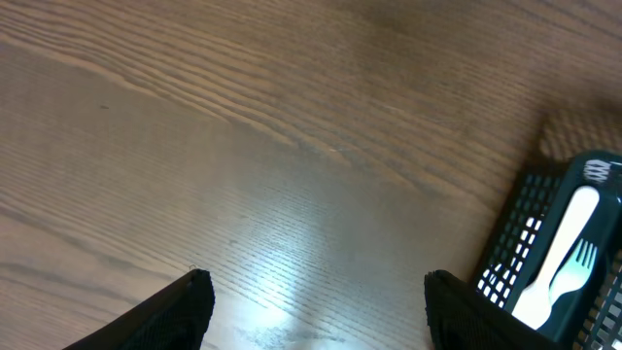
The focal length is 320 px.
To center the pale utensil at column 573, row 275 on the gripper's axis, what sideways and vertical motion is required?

right: 0.26m and down: 0.15m

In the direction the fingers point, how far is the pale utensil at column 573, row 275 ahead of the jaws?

around 0.16m

